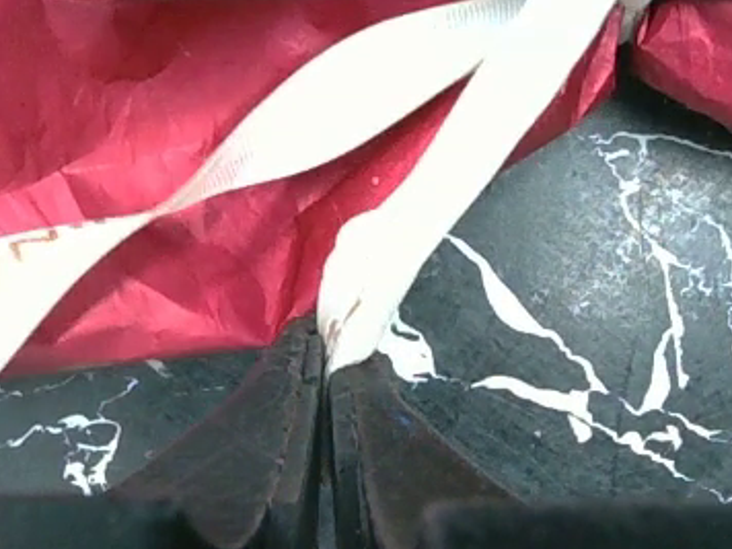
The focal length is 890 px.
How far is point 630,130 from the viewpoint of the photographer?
0.712 feet

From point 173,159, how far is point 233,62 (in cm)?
2.0

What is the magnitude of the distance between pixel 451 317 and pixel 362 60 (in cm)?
9.2

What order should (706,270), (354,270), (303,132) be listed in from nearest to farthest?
(354,270)
(303,132)
(706,270)

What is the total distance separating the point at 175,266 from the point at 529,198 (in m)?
0.10

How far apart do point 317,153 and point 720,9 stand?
7.7 centimetres

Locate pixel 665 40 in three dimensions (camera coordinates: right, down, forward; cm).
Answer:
(5.5, -4.3, 16.2)

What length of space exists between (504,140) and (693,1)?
0.06 meters

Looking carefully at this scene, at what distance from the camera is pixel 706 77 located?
0.537 feet

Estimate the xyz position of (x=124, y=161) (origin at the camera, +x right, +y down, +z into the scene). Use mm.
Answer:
(-40, -19, 146)

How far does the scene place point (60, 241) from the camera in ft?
0.46

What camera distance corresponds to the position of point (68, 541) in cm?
3.3

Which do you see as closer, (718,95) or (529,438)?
(718,95)

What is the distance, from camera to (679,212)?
219 mm

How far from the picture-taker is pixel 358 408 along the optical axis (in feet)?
0.34

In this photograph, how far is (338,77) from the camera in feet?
0.48

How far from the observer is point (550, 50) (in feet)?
0.41

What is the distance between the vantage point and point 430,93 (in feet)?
0.49

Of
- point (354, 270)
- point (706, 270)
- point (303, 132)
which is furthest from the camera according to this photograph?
point (706, 270)

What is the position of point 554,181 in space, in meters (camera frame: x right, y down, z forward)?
(0.046, -0.023, 0.219)

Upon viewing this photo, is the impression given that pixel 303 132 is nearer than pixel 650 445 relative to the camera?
Yes

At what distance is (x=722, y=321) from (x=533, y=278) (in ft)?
0.16

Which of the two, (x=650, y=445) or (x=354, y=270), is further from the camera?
(x=650, y=445)
